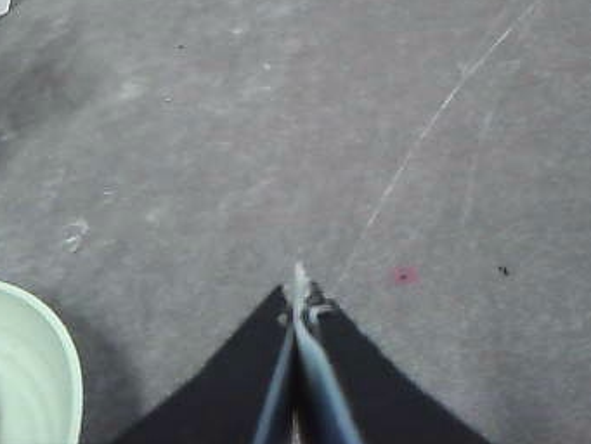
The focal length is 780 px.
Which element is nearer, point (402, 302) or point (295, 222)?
point (402, 302)

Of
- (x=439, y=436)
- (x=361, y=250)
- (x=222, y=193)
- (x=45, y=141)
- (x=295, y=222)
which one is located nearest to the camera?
(x=439, y=436)

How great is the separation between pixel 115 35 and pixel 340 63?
0.194 metres

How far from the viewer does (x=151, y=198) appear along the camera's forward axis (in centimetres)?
38.1

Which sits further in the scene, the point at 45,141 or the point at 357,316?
the point at 45,141

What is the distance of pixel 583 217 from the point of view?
305 millimetres

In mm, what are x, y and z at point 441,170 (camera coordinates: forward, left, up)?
(348, -65, 23)

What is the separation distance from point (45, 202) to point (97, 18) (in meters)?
0.235

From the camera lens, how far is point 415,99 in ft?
1.304

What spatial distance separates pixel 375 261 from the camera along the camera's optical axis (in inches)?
12.31

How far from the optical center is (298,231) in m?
0.338

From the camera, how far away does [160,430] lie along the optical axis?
0.085m

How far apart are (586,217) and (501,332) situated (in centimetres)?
6.6

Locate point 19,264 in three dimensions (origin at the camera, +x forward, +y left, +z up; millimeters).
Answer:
(364, 127, -19)

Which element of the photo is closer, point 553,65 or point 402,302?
point 402,302

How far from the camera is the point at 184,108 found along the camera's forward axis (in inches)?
17.54

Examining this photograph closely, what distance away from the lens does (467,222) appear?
318mm

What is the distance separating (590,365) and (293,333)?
173mm

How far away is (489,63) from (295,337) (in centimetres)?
32.9

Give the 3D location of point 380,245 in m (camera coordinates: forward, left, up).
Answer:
(0.319, -0.035, -0.009)

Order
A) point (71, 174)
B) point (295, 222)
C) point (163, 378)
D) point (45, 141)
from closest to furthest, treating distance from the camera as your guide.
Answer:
point (163, 378) < point (295, 222) < point (71, 174) < point (45, 141)

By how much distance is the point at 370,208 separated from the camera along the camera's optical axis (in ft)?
1.110

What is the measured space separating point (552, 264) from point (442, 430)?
0.717ft
